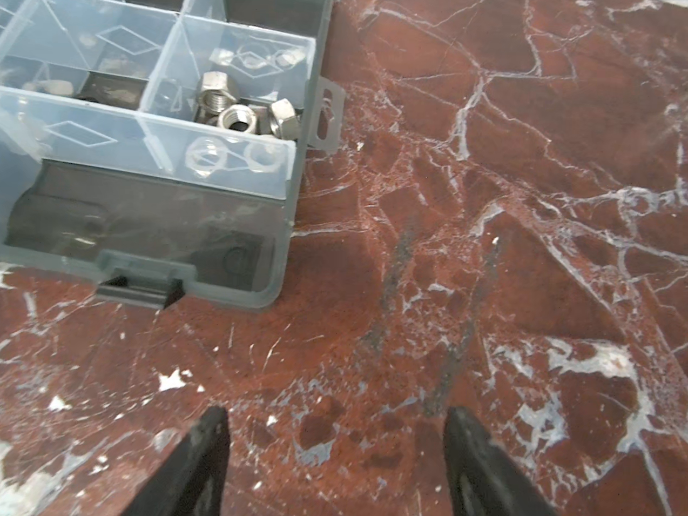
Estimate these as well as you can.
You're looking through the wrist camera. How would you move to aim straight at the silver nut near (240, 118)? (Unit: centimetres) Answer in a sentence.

To aim the arm at the silver nut near (240, 118), jog it 5.5 cm to the left and 3.4 cm up.

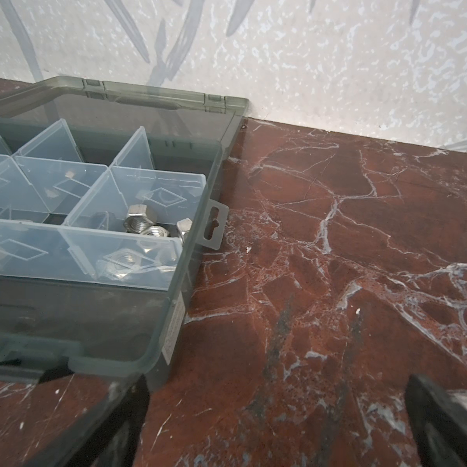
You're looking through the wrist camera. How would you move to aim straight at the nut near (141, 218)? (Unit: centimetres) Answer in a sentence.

To aim the arm at the nut near (141, 218), jog it 10.6 cm to the left and 0.1 cm up.

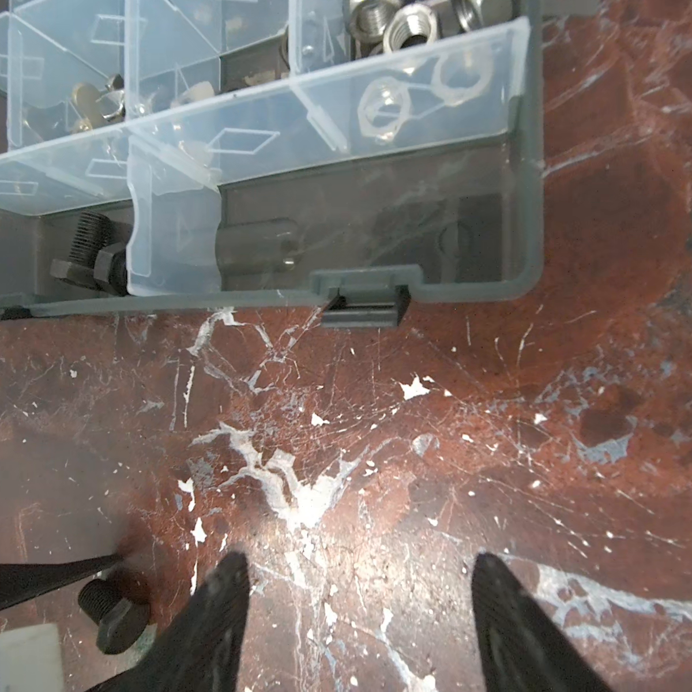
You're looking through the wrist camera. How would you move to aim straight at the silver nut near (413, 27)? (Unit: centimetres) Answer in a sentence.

To aim the arm at the silver nut near (413, 27), jog it 2.7 cm to the right and 12.6 cm up.

